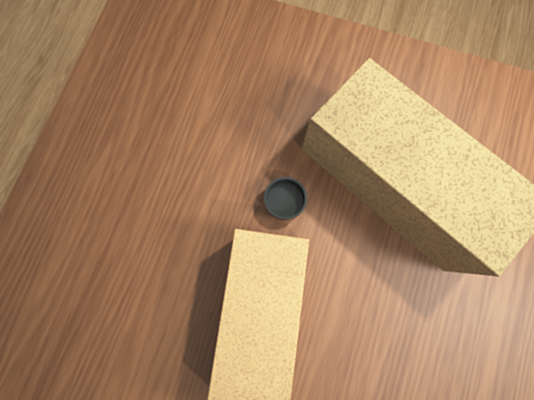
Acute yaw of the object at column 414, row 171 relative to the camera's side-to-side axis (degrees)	43
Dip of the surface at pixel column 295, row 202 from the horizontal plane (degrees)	0
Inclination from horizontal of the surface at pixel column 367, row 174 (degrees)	90
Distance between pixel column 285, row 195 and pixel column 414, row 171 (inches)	5
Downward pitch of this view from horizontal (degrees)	80
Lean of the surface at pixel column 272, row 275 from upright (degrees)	90
